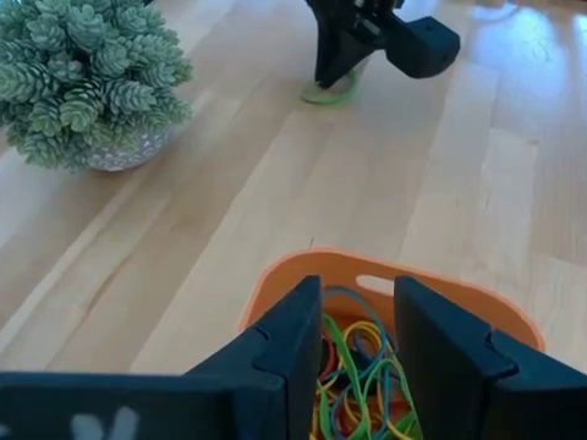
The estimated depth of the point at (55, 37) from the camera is 24.0 centimeters.
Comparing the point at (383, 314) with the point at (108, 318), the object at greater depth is the point at (108, 318).
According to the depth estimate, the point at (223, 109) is 39.1 centimeters from the camera.
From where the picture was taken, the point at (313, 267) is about 21.4 centimeters away.
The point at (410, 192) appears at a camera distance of 33.5 centimeters.
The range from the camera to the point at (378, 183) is 34.0 centimeters.
